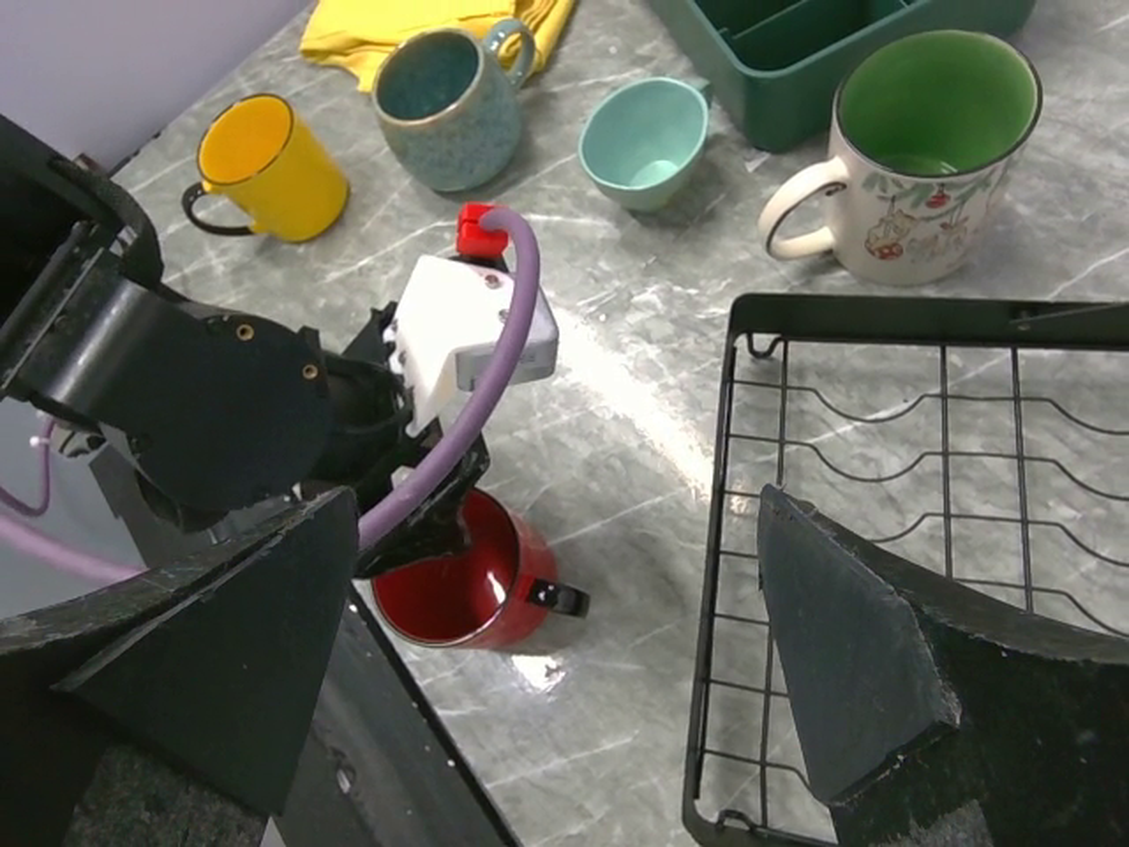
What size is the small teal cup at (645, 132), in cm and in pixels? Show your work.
Actual size ≈ 9.7 cm
Edge pixels: (619, 205), (667, 76)
Size in the image = √((667 − 619)² + (205 − 76)²) = 138 px
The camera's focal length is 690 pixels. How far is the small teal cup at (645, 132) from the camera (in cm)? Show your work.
Distance from the camera = focal length × actual size ÷ size in the image = 690 × 9.7 ÷ 138 = 48.5 cm
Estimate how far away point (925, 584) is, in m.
0.093
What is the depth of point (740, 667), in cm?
39.6
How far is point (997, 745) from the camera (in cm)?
6.4
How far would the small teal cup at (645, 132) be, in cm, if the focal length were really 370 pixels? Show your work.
Distance from the camera = focal length × actual size ÷ size in the image = 370 × 9.7 ÷ 138 = 26.0 cm
